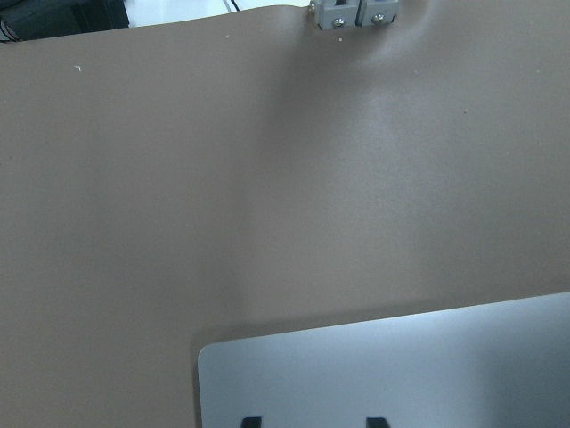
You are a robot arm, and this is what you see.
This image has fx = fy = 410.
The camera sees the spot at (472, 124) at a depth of 324 mm.
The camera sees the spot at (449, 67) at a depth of 340 mm.
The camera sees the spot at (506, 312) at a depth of 268 mm.
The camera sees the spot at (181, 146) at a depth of 315 mm.
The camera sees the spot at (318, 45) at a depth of 345 mm.
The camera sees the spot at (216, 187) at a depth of 304 mm.
